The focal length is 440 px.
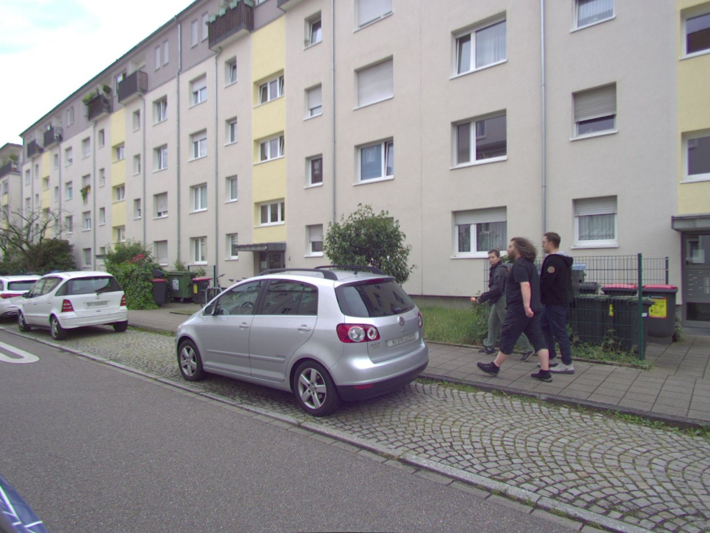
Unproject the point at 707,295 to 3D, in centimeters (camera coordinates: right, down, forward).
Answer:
(790, 63, 1005)

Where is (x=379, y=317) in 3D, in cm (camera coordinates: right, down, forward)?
(26, 53, 481)

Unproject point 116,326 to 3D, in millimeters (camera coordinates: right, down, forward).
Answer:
(-6357, 1547, 11732)

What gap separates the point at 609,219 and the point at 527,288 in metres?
7.28

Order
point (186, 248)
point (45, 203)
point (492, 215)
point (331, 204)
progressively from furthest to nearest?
1. point (45, 203)
2. point (186, 248)
3. point (331, 204)
4. point (492, 215)

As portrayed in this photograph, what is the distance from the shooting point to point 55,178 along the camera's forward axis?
38.2 meters

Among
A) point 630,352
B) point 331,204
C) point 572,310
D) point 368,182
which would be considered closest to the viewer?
point 572,310

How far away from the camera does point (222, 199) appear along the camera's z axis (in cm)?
2174

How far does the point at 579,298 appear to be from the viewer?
5.80m

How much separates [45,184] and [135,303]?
3322 centimetres

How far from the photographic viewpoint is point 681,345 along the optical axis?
7.93m

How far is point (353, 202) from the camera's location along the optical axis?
16.3 m

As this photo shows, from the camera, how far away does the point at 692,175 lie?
10194mm

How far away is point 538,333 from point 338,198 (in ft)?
39.2

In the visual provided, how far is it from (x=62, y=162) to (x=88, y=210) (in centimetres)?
733

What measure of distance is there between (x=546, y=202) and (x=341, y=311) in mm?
9077

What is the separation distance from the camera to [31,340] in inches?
422

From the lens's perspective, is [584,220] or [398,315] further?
[584,220]

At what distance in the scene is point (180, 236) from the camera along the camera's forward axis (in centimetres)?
2436

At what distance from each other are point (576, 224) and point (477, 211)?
2.79 meters

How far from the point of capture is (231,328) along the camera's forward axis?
18.6 feet

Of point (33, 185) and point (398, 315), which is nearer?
point (398, 315)

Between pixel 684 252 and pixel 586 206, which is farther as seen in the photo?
pixel 586 206
